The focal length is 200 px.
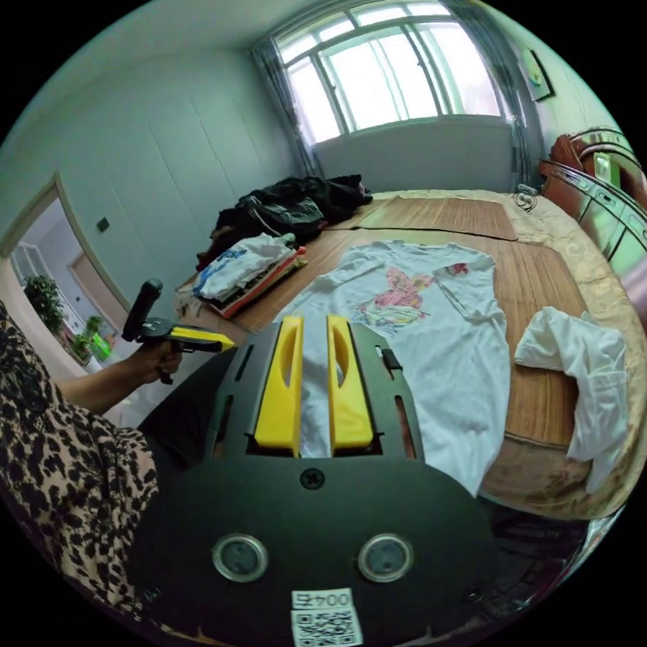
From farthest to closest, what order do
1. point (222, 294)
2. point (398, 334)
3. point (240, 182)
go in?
point (240, 182) → point (222, 294) → point (398, 334)

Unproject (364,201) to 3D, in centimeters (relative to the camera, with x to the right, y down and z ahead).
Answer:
(30.0, -88.5, 130.5)

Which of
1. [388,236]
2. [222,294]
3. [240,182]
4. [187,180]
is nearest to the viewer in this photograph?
[222,294]

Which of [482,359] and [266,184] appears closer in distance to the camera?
[482,359]

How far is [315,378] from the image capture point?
0.408 metres

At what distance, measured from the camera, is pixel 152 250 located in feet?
5.033

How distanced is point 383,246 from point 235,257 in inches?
23.39

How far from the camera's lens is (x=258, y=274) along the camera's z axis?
698 millimetres

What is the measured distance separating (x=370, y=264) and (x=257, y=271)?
0.391 m

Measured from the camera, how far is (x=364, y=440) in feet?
0.195

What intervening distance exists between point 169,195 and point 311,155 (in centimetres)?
199.1

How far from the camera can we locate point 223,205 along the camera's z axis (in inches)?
78.04

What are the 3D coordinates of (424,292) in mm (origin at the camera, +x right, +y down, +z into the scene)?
(263, -82, 486)

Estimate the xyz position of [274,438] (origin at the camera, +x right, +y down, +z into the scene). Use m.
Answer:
(-0.016, 0.038, 0.059)

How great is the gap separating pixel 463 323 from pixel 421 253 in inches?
13.91

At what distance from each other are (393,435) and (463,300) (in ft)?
1.606

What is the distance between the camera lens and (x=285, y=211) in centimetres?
99.9

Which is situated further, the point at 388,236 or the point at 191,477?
the point at 388,236

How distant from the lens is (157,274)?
1.627 m

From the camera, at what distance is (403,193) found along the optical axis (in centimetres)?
134.6

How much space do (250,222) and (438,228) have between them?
1022 millimetres

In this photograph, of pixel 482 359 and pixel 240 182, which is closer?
pixel 482 359

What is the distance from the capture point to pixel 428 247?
0.643 m
